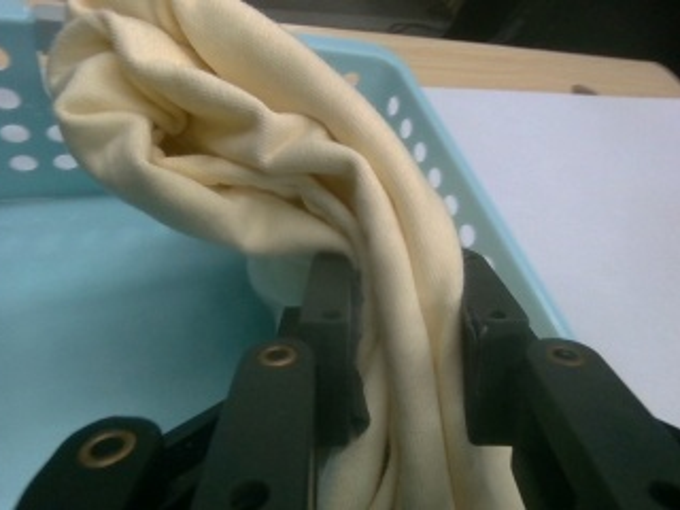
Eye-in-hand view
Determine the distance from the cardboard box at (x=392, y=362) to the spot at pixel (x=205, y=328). The camera can't see the cardboard box from here.
Point to a cream cloth, then give the depth in inches. (x=326, y=200), 3.7 inches
How far off is the spot at pixel (x=540, y=215) from whoever took this picture? 12.8 inches
